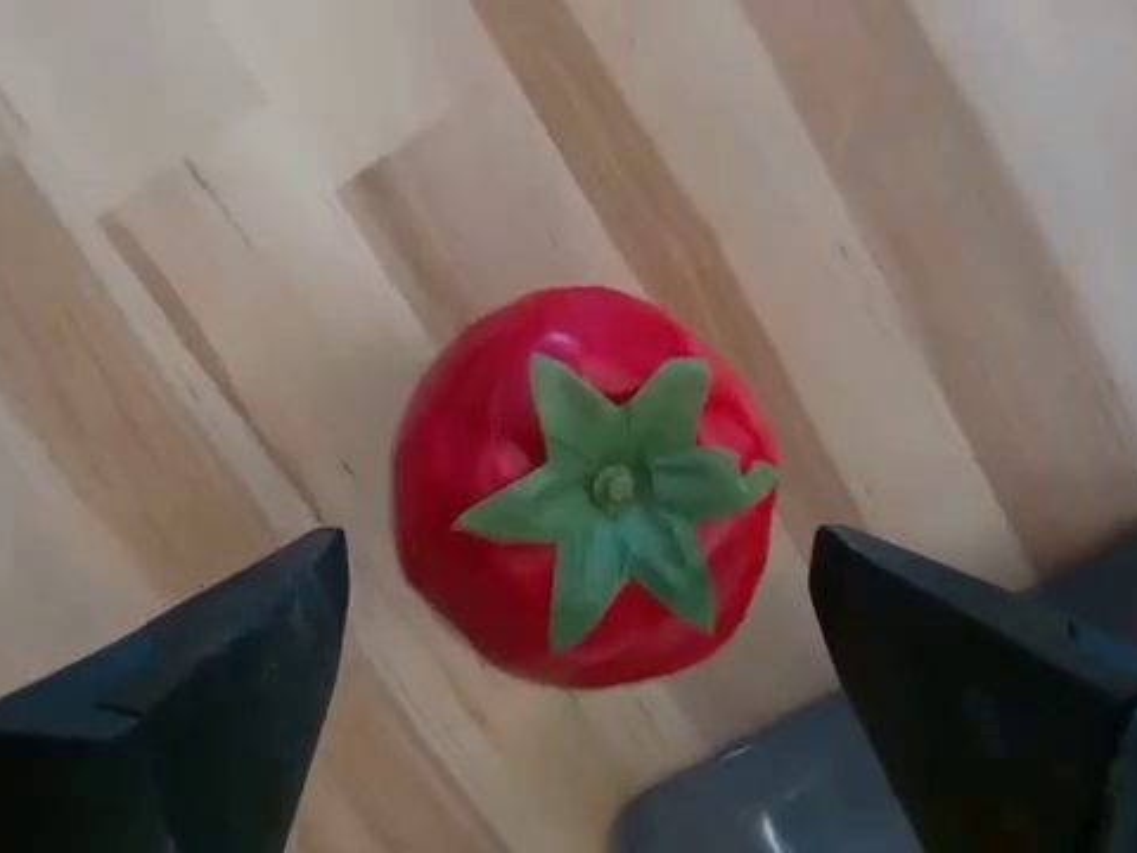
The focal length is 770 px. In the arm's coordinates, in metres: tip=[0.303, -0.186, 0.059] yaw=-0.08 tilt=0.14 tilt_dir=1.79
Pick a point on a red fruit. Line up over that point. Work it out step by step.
Red fruit: at (583, 484)
Going straight down, the gripper lands at: (594, 550)
Error right in the image ≈ -0.002 m
Error up in the image ≈ 0.009 m
Image right, in the arm's axes = (cos(yaw), sin(yaw)) = (cos(-0.08), sin(-0.08)) = (0.997, -0.080)
Image up, in the arm's axes = (-sin(yaw), cos(yaw)) = (0.080, 0.997)
Move = error right × image right + error up × image up = -0.002 × (0.997, -0.080) + 0.009 × (0.080, 0.997) = (-0.001, 0.009) m
Goal = tip + move = (0.303, -0.186) + (-0.001, 0.009) = (0.302, -0.177) m
Length of the move = √((-0.001)² + 0.009²) = 0.009 m
Already lined up (within 0.02 m)? 0.009 < 0.02, so yes
